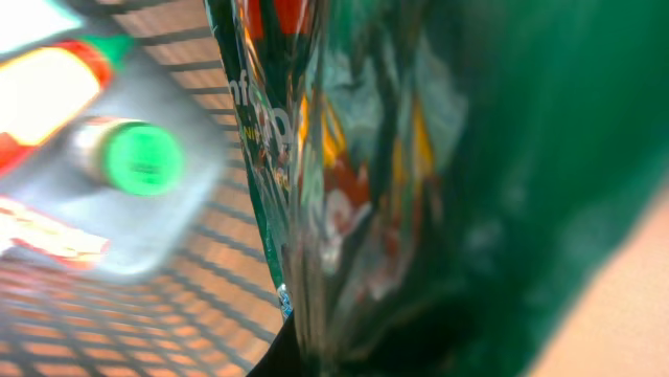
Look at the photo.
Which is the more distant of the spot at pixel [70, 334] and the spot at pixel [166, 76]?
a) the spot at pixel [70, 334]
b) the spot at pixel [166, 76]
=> b)
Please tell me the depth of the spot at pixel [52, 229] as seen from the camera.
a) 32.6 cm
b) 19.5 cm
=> a)
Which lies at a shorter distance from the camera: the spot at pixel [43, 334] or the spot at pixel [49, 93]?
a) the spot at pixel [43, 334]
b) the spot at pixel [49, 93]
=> a)
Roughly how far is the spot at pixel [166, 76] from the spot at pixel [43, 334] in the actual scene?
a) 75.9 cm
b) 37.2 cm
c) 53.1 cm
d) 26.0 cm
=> d)
